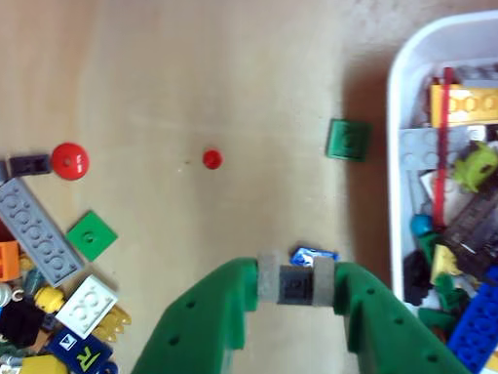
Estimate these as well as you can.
Along the camera axes (x forward, y left, z up), how far is the red stud from the camera in each direction? Give signed values in inches.

(6.3, 0.8, 0.5)

